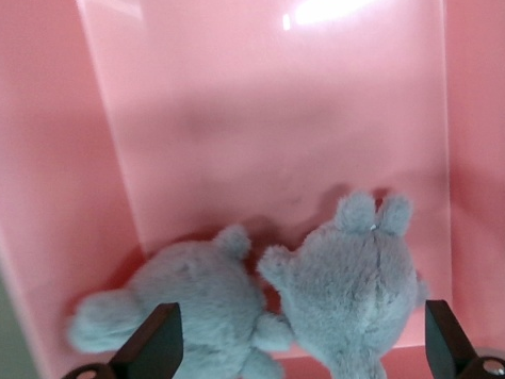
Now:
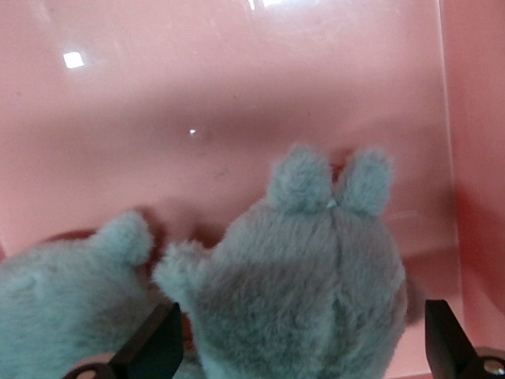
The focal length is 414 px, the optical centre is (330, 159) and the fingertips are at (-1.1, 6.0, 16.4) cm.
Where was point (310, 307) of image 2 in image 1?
[363, 289]
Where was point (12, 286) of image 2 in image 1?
[175, 269]
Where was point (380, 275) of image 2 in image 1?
[402, 273]
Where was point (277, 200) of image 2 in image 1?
[342, 224]
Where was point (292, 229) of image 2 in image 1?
[351, 242]
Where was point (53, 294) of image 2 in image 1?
[201, 275]
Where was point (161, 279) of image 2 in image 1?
[263, 269]
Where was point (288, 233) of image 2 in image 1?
[349, 245]
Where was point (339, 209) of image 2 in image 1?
[378, 230]
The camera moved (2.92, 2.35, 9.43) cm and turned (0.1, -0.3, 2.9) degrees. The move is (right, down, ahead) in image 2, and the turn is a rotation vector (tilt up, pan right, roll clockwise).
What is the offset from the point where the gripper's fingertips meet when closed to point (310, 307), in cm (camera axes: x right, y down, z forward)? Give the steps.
Match in image 1: (363, 289)
Lens distortion: small
Corrected for the turn = (363, 289) rotated by (-0.1, 0.3, -2.9) degrees = (372, 288)
Disparity in x = 372 - 310 = 62 px
Pixels from centre = 372 - 330 = 42 px
Depth = (focal length * move right - pixels from centre * move ahead) / disparity = (414 * 2.92 - 42 * 9.43) / 62 = (1208.88 - 396.06) / 62 = 812.82 / 62 = 13.1 cm
Right of the camera = (x - centre x) * depth / focal length = (310 - 330) * 13.1 / 414 = -0.6 cm
Down from the camera = (y - centre y) * depth / focal length = (307 - 159) * 13.1 / 414 = 4.7 cm
From the fingertips = (right, down, depth) - fingertips = (-0.6, 4.7, 13.1) - (-1.1, 6.0, 16.4) = (0.5, -1.3, -3.3) cm
Between the fingers? maybe
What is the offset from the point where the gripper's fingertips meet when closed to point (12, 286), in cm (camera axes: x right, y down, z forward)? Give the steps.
Match in image 1: (175, 269)
Lens distortion: small
Corrected for the turn = (175, 269) rotated by (-0.1, 0.3, -2.9) degrees = (183, 277)
Disparity in x = 183 - 12 = 171 px
Pixels from centre = 183 - 330 = -147 px
Depth = (focal length * move right - pixels from centre * move ahead) / disparity = (414 * 2.92 - (-147) * 9.43) / 171 = (1208.88 - (-1386.21)) / 171 = 2595.09 / 171 = 15.2 cm
Right of the camera: about -11.8 cm
Down from the camera: about 4.8 cm
From the fingertips = (right, down, depth) - fingertips = (-11.8, 4.8, 15.2) - (-1.1, 6.0, 16.4) = (-10.7, -1.2, -1.2) cm
Between the fingers? no
